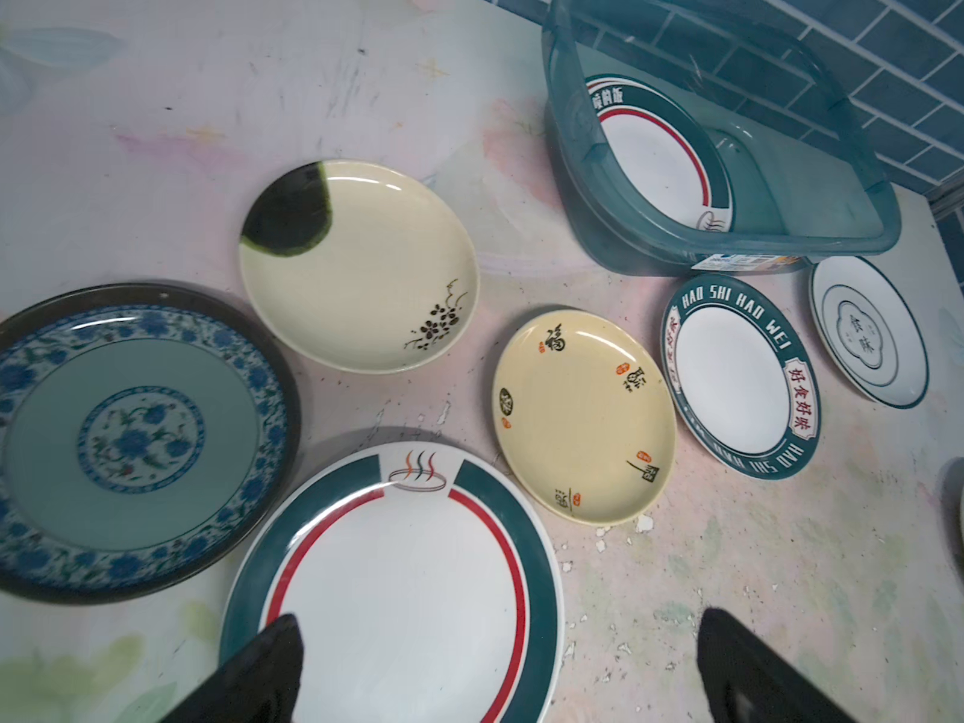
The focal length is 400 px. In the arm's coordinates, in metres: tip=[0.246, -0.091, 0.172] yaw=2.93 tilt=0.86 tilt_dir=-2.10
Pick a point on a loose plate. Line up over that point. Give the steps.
Loose plate: pixel (405, 576)
Spot straight below the gripper: (405, 571)
Offset right in the image: about 0.001 m
Offset up in the image: about -0.003 m
Image right, in the arm's axes = (cos(yaw), sin(yaw)) = (cos(2.93), sin(2.93)) = (-0.978, 0.210)
Image up, in the arm's axes = (-sin(yaw), cos(yaw)) = (-0.210, -0.978)
Move = offset right * image right + offset up * image up = 0.001 * (-0.978, 0.210) + (-0.003) * (-0.210, -0.978) = (0.000, 0.003) m
New position = tip + move = (0.246, -0.091) + (0.000, 0.003) = (0.246, -0.088) m
Length of the move = sqrt(0.000^2 + 0.003^2) = 0.003 m
Lined up before moving (within 0.02 m)? 0.003 < 0.02, so yes
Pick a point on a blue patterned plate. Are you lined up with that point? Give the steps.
Blue patterned plate: pixel (116, 437)
Spot straight below the gripper: (405, 571)
Offset right in the image: about -0.152 m
Offset up in the image: about 0.064 m
Image right, in the arm's axes = (cos(yaw), sin(yaw)) = (cos(2.93), sin(2.93)) = (-0.978, 0.210)
Image up, in the arm's axes = (-sin(yaw), cos(yaw)) = (-0.210, -0.978)
Move = offset right * image right + offset up * image up = -0.152 * (-0.978, 0.210) + 0.064 * (-0.210, -0.978) = (0.135, -0.095) m
New position = tip + move = (0.246, -0.091) + (0.135, -0.095) = (0.381, -0.186) m
Length of the move = sqrt(0.135^2 + (-0.095)^2) = 0.165 m
Lined up (within 0.02 m)? 0.165 >= 0.02, so no
